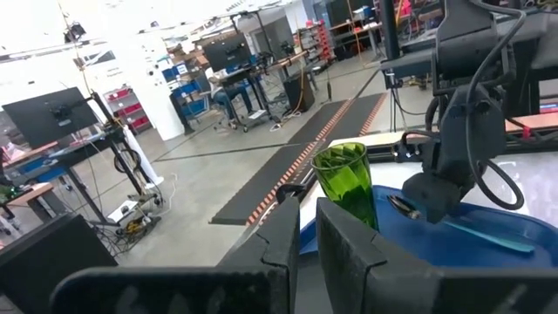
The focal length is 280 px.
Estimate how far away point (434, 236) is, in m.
0.448
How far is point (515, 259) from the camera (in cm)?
36.7
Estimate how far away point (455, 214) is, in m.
0.467
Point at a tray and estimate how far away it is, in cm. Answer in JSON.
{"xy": [438, 243], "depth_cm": 43.3}
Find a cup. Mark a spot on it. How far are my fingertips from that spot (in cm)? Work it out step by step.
Where the fingertips would meet: at (307, 209), depth ≈ 11.0 cm
Cup: at (350, 175), depth ≈ 45.7 cm
Ahead = object depth − fingertip depth = 45.7 − 11.0 = 34.7 cm
Right of the fingertips ≈ 10.1 cm
Down from the fingertips ≈ 0.7 cm
Total distance = √(ahead² + right² + down²) = √(34.7² + 10.1² + 0.7²) = 36.1 cm
